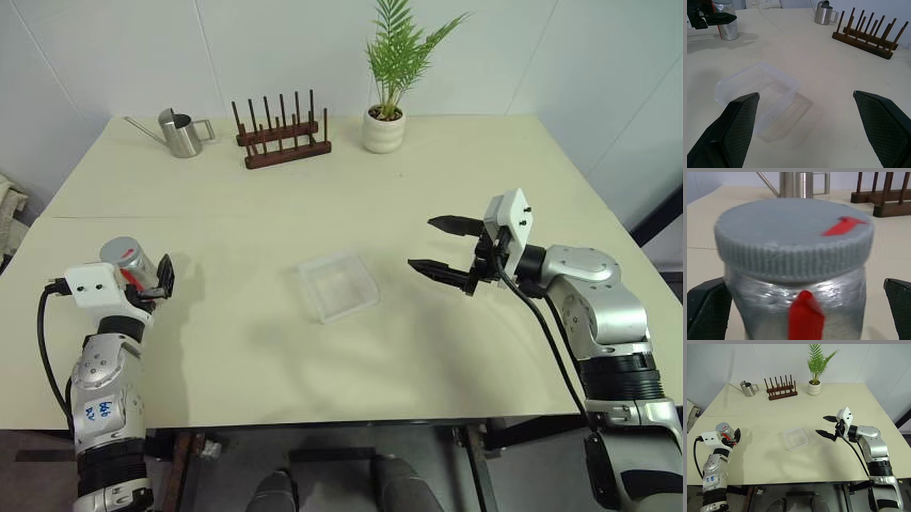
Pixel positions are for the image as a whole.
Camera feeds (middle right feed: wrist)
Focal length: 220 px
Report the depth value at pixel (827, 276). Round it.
It's 6 centimetres away.
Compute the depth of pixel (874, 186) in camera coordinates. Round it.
Its depth is about 52 centimetres.
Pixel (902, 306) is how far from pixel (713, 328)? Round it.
It's about 7 centimetres.
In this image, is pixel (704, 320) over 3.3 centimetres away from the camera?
yep
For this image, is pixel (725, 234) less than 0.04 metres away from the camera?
nope
